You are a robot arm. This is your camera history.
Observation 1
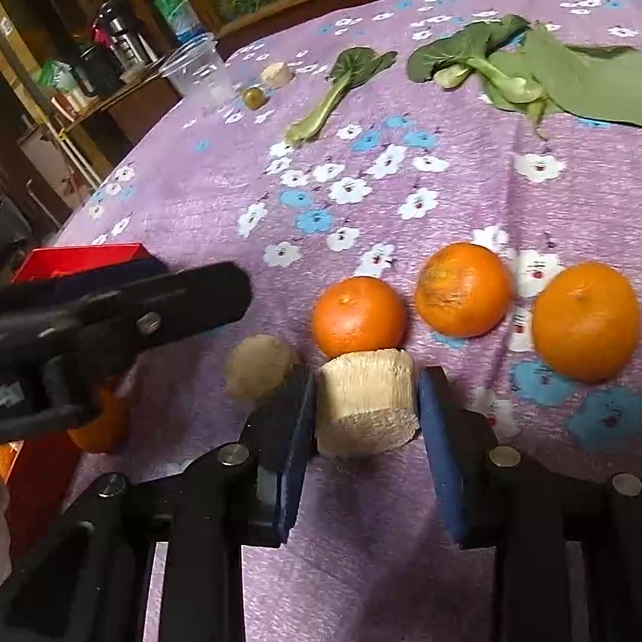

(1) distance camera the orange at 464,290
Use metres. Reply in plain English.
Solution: That's 0.126 m.
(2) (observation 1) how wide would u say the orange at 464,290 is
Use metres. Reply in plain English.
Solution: That'd be about 0.033 m.
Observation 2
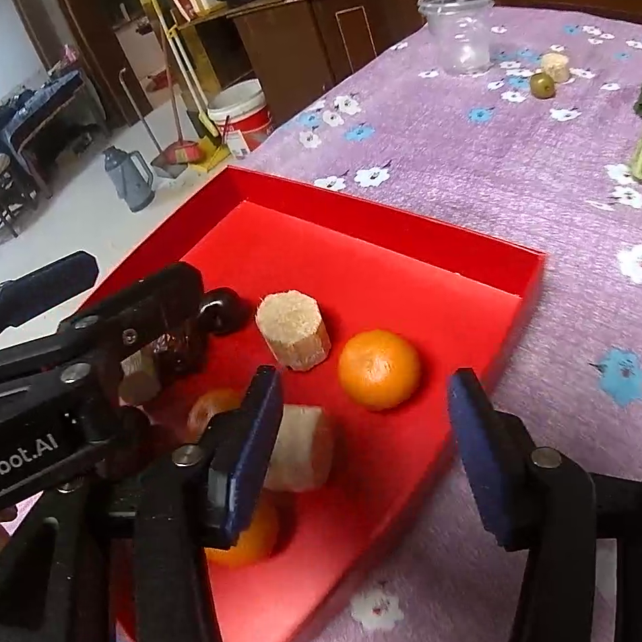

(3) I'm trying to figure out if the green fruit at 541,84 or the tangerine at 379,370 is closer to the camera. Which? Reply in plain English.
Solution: The tangerine is closest.
